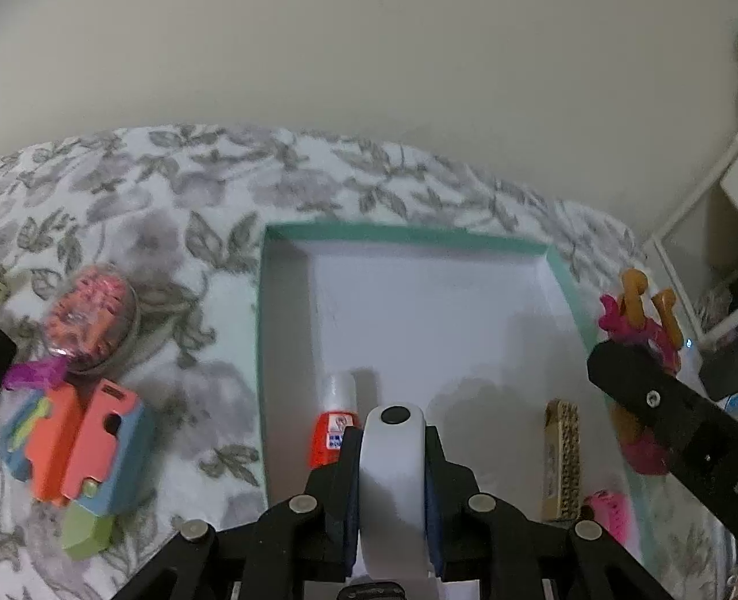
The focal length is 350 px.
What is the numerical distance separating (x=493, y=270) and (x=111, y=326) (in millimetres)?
273

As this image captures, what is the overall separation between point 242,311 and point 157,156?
8.68 inches

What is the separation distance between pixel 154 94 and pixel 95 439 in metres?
0.377

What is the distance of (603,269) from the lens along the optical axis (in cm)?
33.0

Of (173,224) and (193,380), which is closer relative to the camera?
(193,380)

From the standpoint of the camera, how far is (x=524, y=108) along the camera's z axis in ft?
1.092

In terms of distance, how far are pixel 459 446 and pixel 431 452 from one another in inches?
4.02

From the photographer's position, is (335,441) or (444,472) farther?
(335,441)

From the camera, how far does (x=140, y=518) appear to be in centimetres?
12.8

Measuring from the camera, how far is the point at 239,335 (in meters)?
0.202

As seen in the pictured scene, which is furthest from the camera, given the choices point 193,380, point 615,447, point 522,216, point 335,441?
point 522,216

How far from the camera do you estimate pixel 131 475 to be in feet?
0.436

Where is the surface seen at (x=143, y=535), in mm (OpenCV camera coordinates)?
(-119, 115, 123)

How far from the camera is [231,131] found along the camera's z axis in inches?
12.90

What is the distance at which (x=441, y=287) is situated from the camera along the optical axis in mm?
251

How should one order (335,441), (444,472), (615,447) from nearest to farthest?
1. (444,472)
2. (335,441)
3. (615,447)

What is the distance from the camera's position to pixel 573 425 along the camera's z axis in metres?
0.190

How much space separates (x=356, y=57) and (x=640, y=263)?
0.425 metres

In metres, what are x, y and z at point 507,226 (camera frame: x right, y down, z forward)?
(0.133, -0.074, 0.320)

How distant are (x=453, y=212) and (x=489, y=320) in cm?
11.7

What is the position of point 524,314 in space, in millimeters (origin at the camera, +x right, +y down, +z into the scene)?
(120, 9, 256)

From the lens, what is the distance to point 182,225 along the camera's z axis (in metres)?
0.238

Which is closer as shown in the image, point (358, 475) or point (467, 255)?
point (358, 475)
